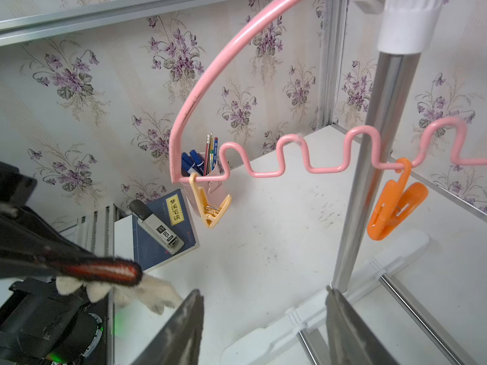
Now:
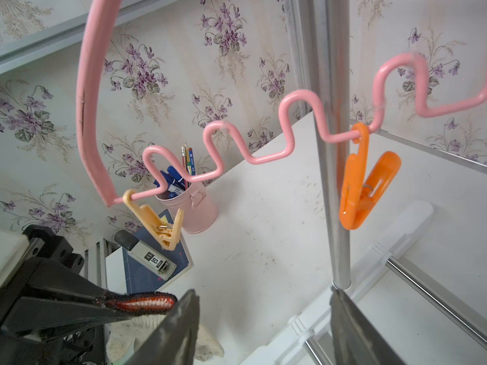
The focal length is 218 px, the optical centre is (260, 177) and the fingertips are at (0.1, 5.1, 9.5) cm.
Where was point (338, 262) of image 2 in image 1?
[342, 268]
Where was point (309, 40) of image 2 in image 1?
[375, 90]
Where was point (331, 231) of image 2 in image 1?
[345, 240]
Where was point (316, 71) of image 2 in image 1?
[376, 111]
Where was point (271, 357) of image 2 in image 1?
[267, 339]
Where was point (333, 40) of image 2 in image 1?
[395, 95]
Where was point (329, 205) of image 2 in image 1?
[351, 216]
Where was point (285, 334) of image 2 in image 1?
[282, 322]
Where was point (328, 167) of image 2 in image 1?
[360, 185]
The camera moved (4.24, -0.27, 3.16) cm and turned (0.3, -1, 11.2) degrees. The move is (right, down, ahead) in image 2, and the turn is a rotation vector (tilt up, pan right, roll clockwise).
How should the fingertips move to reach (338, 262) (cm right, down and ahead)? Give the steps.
In image 1: (342, 268)
Lens distortion: small
With the camera's turn undone = (342, 268) rotated by (-0.3, 1, -11.2) degrees = (363, 252)
Shift in x = 363 - 338 = 25 px
Pixels from centre = 363 - 260 = 103 px
Depth = (focal length * move right - pixels from centre * move ahead) / shift = (218 * 4.24 - 103 * 3.16) / 25 = (924.32 - 325.48) / 25 = 598.84 / 25 = 24.0 cm
Right of the camera ≈ 8.5 cm
Down from the camera ≈ 8.8 cm
Offset = (right, down, depth) - fingertips = (8.5, 8.8, 24.0) - (0.1, 5.1, 9.5) = (8.4, 3.7, 14.5) cm
Between the fingers? no
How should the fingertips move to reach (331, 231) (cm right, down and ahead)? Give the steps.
In image 1: (345, 240)
Lens distortion: small
With the camera's turn undone = (345, 240) rotated by (-0.3, 1, -11.2) degrees = (360, 223)
Shift in x = 360 - 331 = 29 px
Pixels from centre = 360 - 260 = 100 px
Depth = (focal length * move right - pixels from centre * move ahead) / shift = (218 * 4.24 - 100 * 3.16) / 29 = (924.32 - 316) / 29 = 608.32 / 29 = 21.0 cm
Right of the camera ≈ 6.8 cm
Down from the camera ≈ 4.9 cm
Offset = (right, down, depth) - fingertips = (6.8, 4.9, 21.0) - (0.1, 5.1, 9.5) = (6.7, -0.2, 11.5) cm
Between the fingers? no
